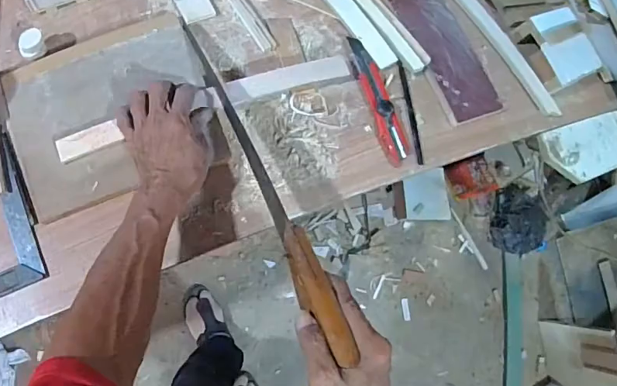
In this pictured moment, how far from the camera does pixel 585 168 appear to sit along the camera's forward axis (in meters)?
0.679

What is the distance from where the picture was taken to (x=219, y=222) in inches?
21.13

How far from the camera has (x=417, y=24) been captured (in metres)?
0.630

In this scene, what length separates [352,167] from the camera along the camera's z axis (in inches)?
22.97

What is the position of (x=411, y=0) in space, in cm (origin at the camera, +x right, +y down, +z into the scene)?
(15.9, -28.0, 64.0)

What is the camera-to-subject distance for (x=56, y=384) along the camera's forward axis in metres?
0.263

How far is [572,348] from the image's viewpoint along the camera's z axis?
1272 mm

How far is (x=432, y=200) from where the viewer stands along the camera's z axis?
1.361 m

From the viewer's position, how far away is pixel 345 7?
0.617 metres

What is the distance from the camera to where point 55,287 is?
1.624 ft

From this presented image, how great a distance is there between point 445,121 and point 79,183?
1.534ft

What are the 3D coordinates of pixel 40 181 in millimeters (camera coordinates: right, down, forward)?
(-304, -25, 492)

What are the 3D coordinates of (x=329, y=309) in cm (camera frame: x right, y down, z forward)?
(1.9, 9.5, 38.6)
